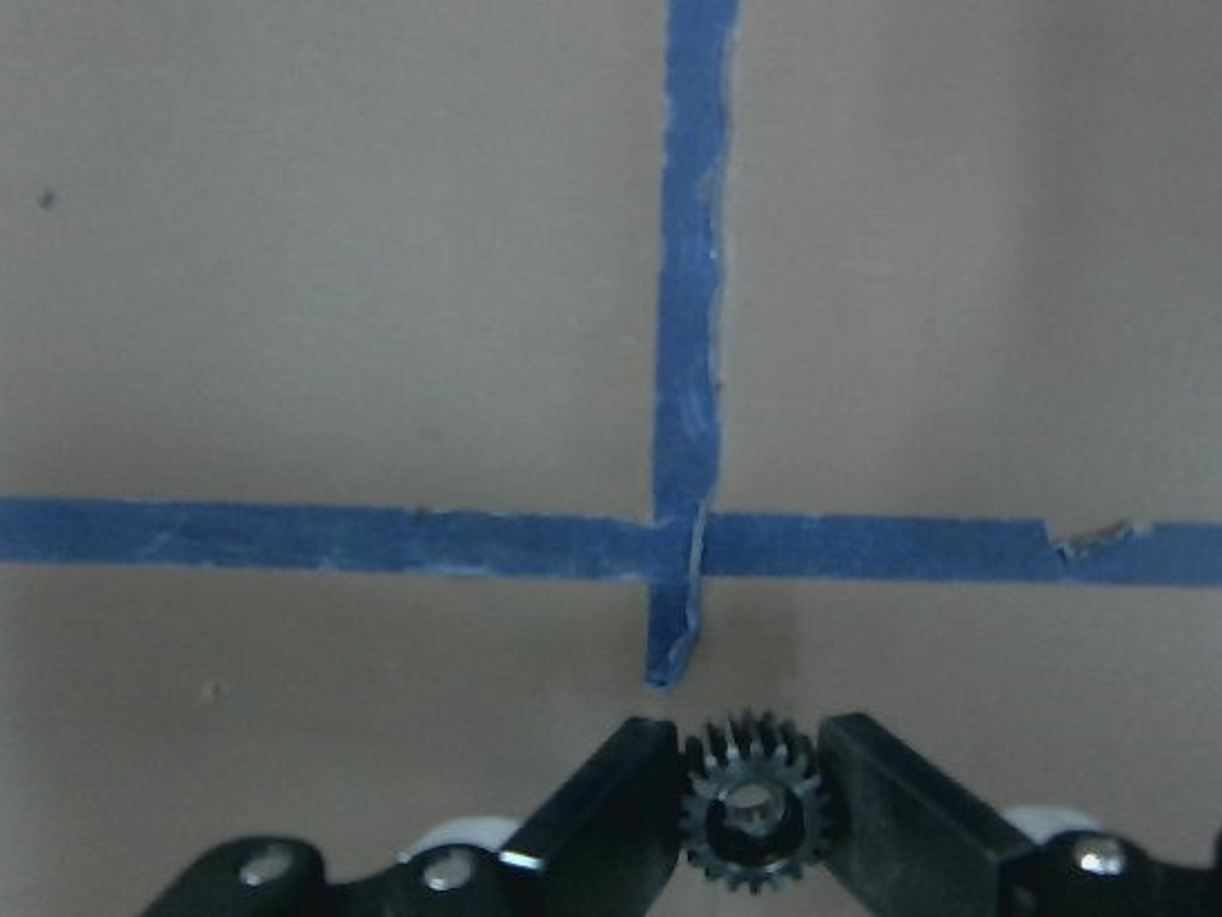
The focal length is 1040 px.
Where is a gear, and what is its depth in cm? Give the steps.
Position in the image: (753, 804)
Endpoints: (681, 823), (820, 783)
Span in pixels = √((820 - 681)² + (823 - 783)²) = 145 px
Real span ≈ 2.0 cm
Depth = focal length · real span / span in pixels = 1040 · 2.0 / 145 = 14.3 cm
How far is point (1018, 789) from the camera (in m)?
0.178
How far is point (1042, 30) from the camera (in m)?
0.151
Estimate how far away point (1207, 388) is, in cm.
16.4
